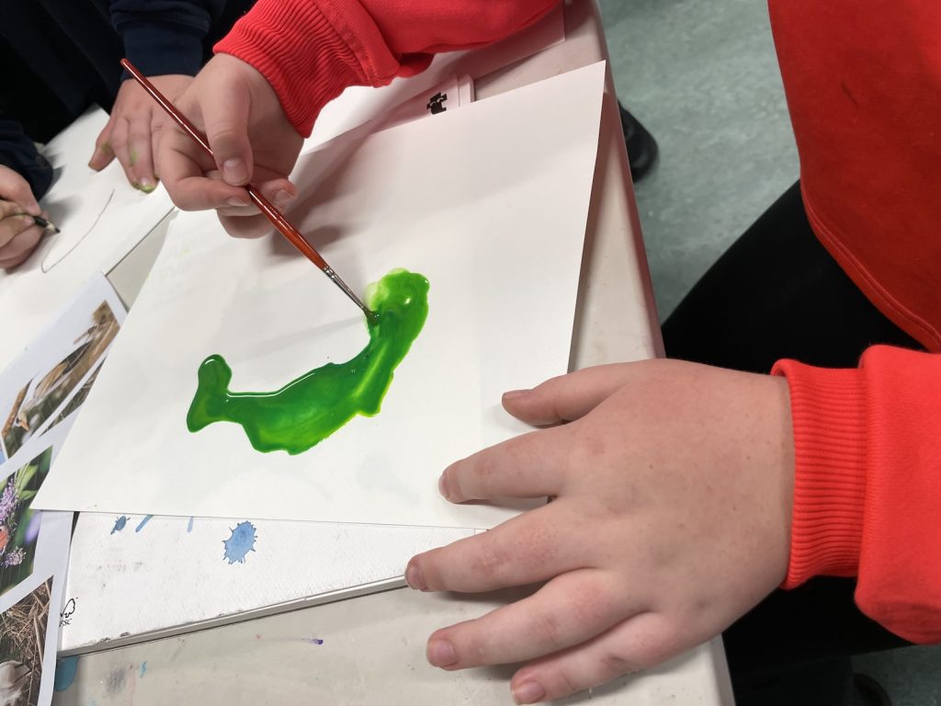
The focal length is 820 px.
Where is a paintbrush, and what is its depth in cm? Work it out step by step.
Position in the image: (252, 190)
Edge pixels: (122, 61), (373, 316)
Size in the image = sqrt((373 - 122)^2 + (316 - 61)^2) = 358 px
Real size ≈ 18.6 cm
Depth = focal length * real size / size in the image = 820 * 18.6 / 358 = 42.6 cm
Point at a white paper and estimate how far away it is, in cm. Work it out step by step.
Position in the image: (296, 321)
Edge pixels: (41, 505), (596, 147)
Size in the image = sqrt((596 - 41)^2 + (505 - 147)^2) = 660 px
Real size ≈ 32.1 cm
Depth = focal length * real size / size in the image = 820 * 32.1 / 660 = 39.9 cm
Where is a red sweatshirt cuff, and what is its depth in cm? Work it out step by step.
Position in the image: (826, 470)
Edge pixels: (826, 370), (826, 574)
Size in the image = 574 - 370 = 204 px
Real size ≈ 7.2 cm
Depth = focal length * real size / size in the image = 820 * 7.2 / 204 = 28.9 cm
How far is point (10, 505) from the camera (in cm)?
41.5
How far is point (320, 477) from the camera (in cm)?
35.4
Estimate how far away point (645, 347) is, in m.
0.344
